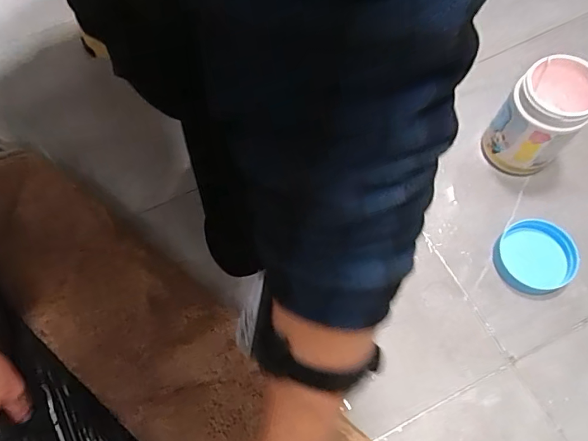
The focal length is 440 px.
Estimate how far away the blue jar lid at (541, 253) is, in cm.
56.0
